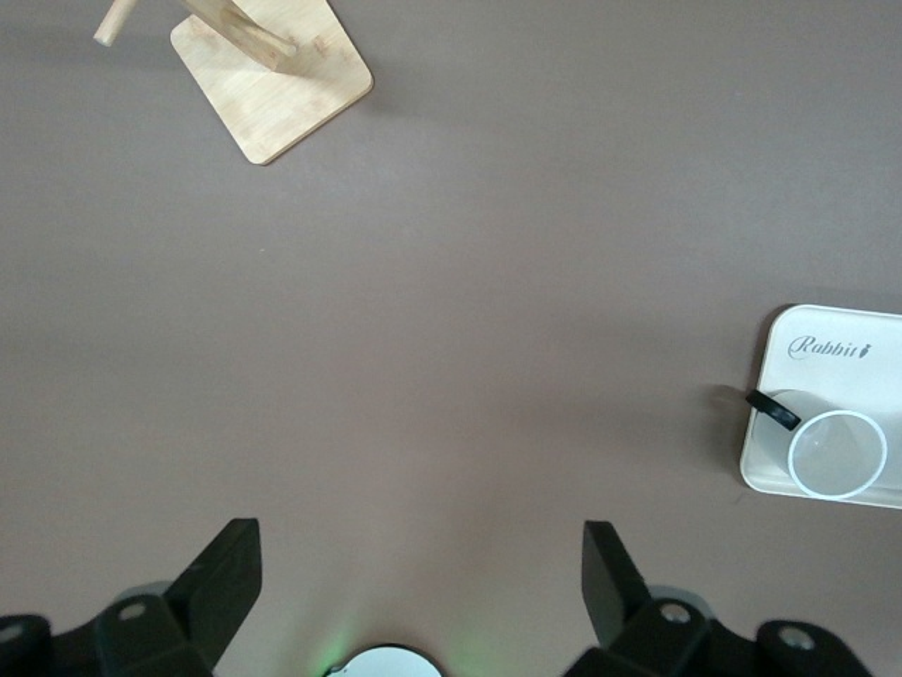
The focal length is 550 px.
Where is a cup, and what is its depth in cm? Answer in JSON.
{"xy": [837, 454], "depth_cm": 55.6}
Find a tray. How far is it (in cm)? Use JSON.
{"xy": [818, 360], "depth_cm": 60.7}
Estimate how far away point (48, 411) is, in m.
0.663
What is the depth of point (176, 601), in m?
0.114
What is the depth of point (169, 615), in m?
0.105
